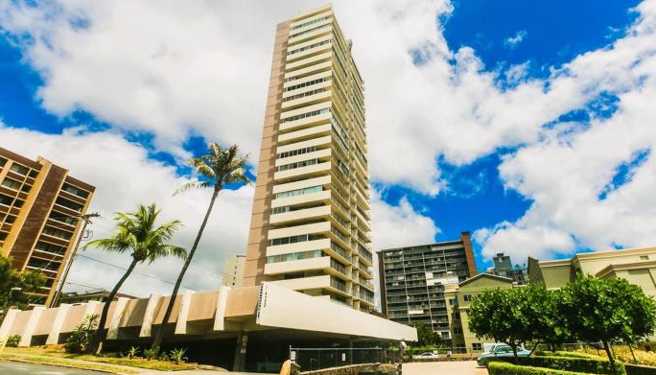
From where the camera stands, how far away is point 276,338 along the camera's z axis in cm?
3393

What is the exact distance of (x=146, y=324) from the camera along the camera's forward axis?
29658mm

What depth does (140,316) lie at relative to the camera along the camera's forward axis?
101ft

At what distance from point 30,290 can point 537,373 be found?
63.7 m

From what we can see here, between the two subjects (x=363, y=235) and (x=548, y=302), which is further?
(x=363, y=235)

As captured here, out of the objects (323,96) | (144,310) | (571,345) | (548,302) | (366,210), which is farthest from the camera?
(366,210)

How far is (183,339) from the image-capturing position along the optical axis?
33.8 metres

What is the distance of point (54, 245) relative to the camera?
67.7 metres

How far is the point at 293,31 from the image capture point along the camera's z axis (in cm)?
6755

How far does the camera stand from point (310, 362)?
22016 mm

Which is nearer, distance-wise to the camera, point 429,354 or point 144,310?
point 144,310

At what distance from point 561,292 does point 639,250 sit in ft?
121

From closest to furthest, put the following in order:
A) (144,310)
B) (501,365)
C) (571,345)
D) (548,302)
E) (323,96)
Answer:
(501,365) → (548,302) → (144,310) → (571,345) → (323,96)

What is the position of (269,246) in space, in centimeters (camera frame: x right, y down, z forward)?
(-818, 835, 4673)

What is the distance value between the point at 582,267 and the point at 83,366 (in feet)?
194

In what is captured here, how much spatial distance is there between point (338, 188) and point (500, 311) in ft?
109

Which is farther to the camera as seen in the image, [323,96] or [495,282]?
[495,282]

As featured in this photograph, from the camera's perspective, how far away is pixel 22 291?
4738 centimetres

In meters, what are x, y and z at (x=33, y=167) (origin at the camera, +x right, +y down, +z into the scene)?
(-60.87, -4.21, 68.91)

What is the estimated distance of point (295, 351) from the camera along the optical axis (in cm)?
2115

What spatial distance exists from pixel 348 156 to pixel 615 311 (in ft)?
154

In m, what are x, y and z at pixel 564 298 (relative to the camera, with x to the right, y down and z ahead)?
(15.01, 7.05, 20.89)

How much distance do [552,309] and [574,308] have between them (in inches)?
129
